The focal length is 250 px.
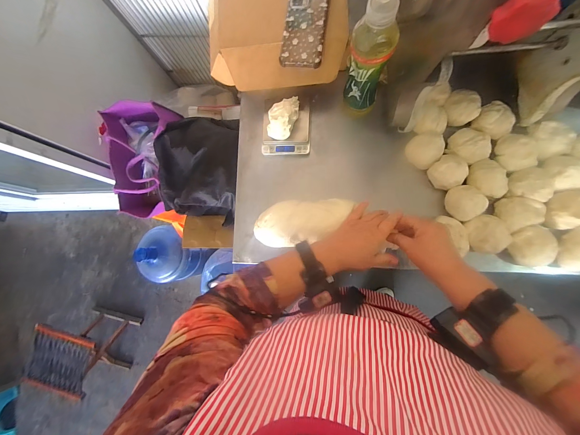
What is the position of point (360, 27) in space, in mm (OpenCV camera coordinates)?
(103, -277, 366)

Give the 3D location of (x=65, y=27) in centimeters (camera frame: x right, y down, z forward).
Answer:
(-61.5, -52.1, 68.7)

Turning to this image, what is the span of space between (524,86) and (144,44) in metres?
1.187

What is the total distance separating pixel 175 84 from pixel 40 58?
57.4 cm

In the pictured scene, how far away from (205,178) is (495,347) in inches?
23.38

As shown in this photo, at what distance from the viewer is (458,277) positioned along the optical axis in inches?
13.24

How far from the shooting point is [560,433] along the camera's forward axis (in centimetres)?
23.9

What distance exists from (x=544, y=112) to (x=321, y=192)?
16.35 inches

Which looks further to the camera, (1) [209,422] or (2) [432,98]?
(2) [432,98]

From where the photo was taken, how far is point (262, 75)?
0.501 m

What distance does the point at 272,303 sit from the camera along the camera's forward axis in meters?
0.353

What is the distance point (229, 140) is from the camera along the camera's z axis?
0.611 meters

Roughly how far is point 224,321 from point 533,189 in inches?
21.83

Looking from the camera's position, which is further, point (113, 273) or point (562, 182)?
point (113, 273)

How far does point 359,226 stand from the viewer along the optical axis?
416 mm

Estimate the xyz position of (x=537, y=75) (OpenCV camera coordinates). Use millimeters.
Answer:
(431, -248, 437)

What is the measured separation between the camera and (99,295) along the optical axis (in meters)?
1.392

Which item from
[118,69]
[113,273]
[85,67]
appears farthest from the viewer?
[113,273]

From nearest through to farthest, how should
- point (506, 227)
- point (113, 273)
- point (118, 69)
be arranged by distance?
point (506, 227), point (118, 69), point (113, 273)

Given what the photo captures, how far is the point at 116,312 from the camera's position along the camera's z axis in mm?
1411

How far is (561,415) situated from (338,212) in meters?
0.340

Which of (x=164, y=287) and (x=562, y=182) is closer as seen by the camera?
(x=562, y=182)

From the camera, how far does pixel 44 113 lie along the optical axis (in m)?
0.656
